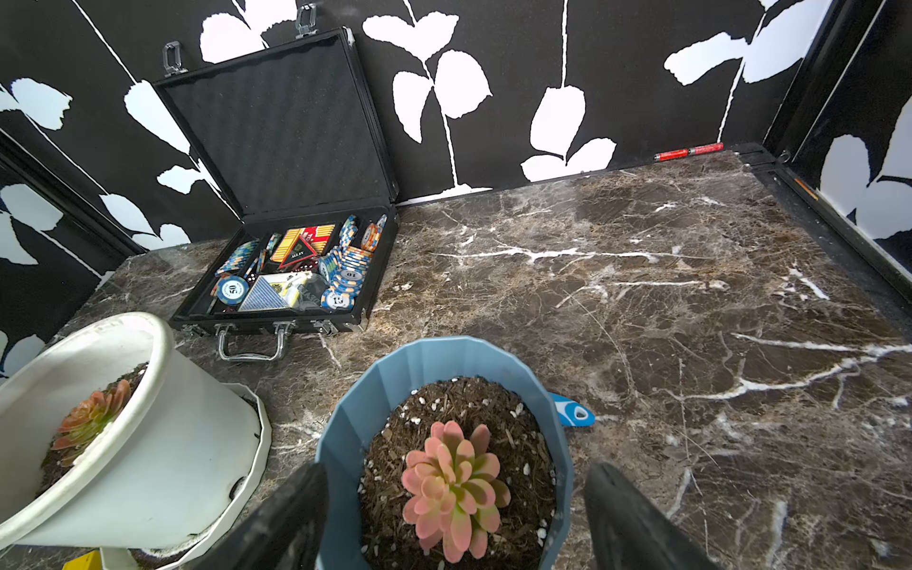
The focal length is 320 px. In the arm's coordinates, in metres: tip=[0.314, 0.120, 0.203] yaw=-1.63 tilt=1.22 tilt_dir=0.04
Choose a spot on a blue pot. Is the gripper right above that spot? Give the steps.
Blue pot: pixel (429, 361)
Going straight down, the gripper lands at: (503, 532)
Gap right in the image ≈ -0.039 m
Gap up in the image ≈ 0.090 m
Image right, in the arm's axes = (cos(yaw), sin(yaw)) = (cos(-1.63), sin(-1.63)) = (-0.059, -0.998)
Image up, in the arm's axes = (-sin(yaw), cos(yaw)) = (0.998, -0.059)
Move = gap right × image right + gap up × image up = -0.039 × (-0.059, -0.998) + 0.090 × (0.998, -0.059) = (0.092, 0.034) m
Target = tip + move = (0.314, 0.120) + (0.092, 0.034) = (0.406, 0.154) m
Length of the move = √(0.092² + 0.034²) = 0.098 m
Lined up (within 0.02 m)? 0.098 ≥ 0.02, so no
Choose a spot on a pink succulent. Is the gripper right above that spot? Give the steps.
Pink succulent: pixel (451, 479)
Going straight down, the gripper lands at: (503, 532)
Gap right in the image ≈ -0.023 m
Gap up in the image ≈ 0.021 m
Image right, in the arm's axes = (cos(yaw), sin(yaw)) = (cos(-1.63), sin(-1.63)) = (-0.059, -0.998)
Image up, in the arm's axes = (-sin(yaw), cos(yaw)) = (0.998, -0.059)
Move = gap right × image right + gap up × image up = -0.023 × (-0.059, -0.998) + 0.021 × (0.998, -0.059) = (0.022, 0.022) m
Target = tip + move = (0.314, 0.120) + (0.022, 0.022) = (0.336, 0.142) m
Length of the move = √(0.022² + 0.022²) = 0.031 m
Lined up (within 0.02 m)? 0.031 ≥ 0.02, so no
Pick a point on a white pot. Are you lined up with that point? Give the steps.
White pot: pixel (144, 491)
Going straight down, the gripper lands at: (503, 532)
Gap right in the image ≈ -0.255 m
Gap up in the image ≈ 0.027 m
Image right, in the arm's axes = (cos(yaw), sin(yaw)) = (cos(-1.63), sin(-1.63)) = (-0.059, -0.998)
Image up, in the arm's axes = (-sin(yaw), cos(yaw)) = (0.998, -0.059)
Move = gap right × image right + gap up × image up = -0.255 × (-0.059, -0.998) + 0.027 × (0.998, -0.059) = (0.042, 0.253) m
Target = tip + move = (0.314, 0.120) + (0.042, 0.253) = (0.356, 0.373) m
Length of the move = √(0.042² + 0.253²) = 0.256 m
Lined up (within 0.02 m)? 0.256 ≥ 0.02, so no
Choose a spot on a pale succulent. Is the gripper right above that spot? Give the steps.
Pale succulent: pixel (96, 412)
Going straight down, the gripper lands at: (503, 532)
Gap right in the image ≈ -0.303 m
Gap up in the image ≈ 0.073 m
Image right, in the arm's axes = (cos(yaw), sin(yaw)) = (cos(-1.63), sin(-1.63)) = (-0.059, -0.998)
Image up, in the arm's axes = (-sin(yaw), cos(yaw)) = (0.998, -0.059)
Move = gap right × image right + gap up × image up = -0.303 × (-0.059, -0.998) + 0.073 × (0.998, -0.059) = (0.091, 0.298) m
Target = tip + move = (0.314, 0.120) + (0.091, 0.298) = (0.405, 0.418) m
Length of the move = √(0.091² + 0.298²) = 0.312 m
Lined up (within 0.02 m)? 0.312 ≥ 0.02, so no
